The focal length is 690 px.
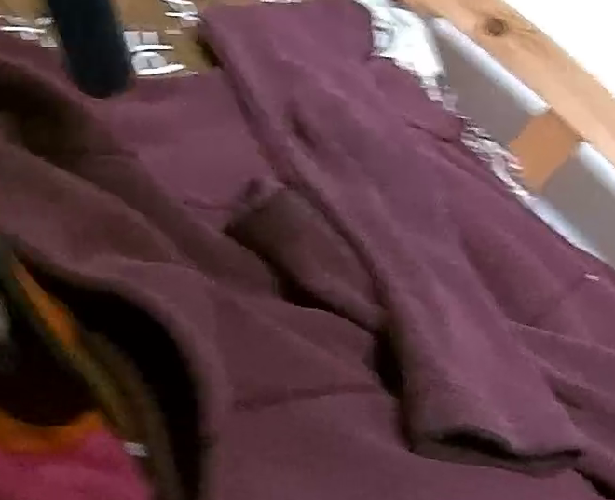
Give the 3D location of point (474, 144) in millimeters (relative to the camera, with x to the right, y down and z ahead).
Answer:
(148, -97, 606)

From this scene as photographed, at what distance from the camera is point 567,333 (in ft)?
1.18

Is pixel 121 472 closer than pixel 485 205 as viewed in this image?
Yes

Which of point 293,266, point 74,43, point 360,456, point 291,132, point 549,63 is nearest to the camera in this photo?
point 74,43

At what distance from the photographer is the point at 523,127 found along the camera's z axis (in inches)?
24.59

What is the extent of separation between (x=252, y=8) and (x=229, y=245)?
263 mm

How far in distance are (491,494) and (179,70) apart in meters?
0.30

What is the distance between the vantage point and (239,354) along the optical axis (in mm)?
206

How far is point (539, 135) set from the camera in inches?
24.03

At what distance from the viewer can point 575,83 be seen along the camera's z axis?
1.941 ft

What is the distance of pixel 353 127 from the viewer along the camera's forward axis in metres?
0.41

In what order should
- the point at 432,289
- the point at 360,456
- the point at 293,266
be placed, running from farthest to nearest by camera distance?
the point at 432,289, the point at 293,266, the point at 360,456

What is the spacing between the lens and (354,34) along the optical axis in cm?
51.4

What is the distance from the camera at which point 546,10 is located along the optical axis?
2.162 ft

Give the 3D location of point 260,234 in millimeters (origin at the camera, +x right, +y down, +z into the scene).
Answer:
(-19, -6, 280)

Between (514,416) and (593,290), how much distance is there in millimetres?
164

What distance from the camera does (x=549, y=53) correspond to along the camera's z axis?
60.1cm

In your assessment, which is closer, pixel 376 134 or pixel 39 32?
pixel 39 32

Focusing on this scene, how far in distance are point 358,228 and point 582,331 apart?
0.15 meters

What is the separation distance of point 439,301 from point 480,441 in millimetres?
71

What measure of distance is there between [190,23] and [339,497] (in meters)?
0.36

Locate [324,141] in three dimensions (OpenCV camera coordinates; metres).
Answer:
(0.010, -0.062, 0.393)

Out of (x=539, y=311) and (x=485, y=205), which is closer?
(x=539, y=311)
